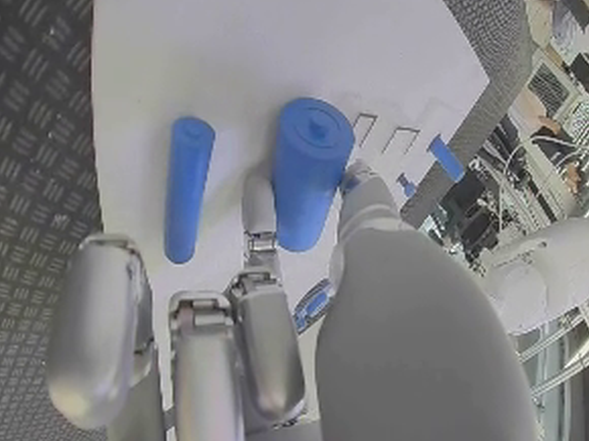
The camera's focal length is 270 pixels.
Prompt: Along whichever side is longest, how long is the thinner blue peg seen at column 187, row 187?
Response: Around 4.8 centimeters

